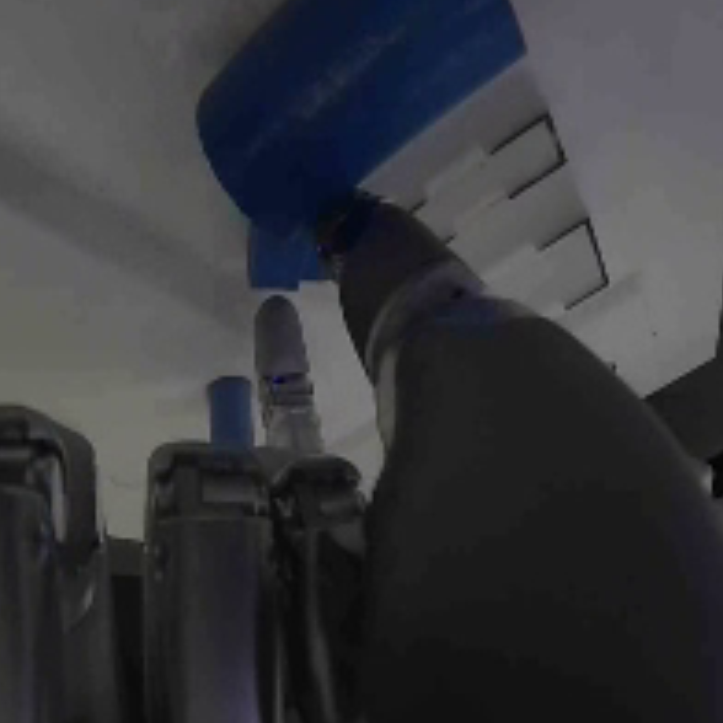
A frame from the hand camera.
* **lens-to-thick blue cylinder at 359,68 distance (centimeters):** 8.2
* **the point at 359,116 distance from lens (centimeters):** 8.8
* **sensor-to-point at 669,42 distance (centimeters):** 11.5
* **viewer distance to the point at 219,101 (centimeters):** 9.2
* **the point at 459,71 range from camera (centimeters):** 8.4
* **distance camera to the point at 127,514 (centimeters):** 28.2
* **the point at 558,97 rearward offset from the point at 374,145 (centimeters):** 3.2
